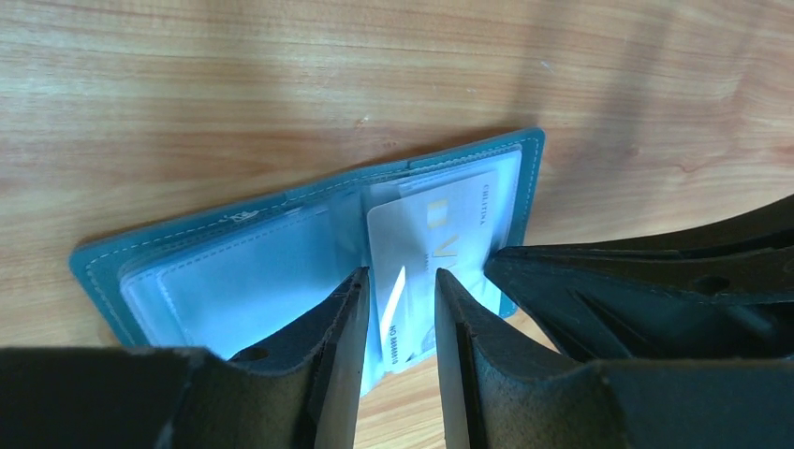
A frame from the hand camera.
Question: If the gripper were to line up with the card holder seen at (202,280), would it shift left or right?
Answer: The card holder seen at (202,280)? left.

Question: how far is the hand from the white VIP credit card at the finger tips
Answer: 2.1 centimeters from the fingertips.

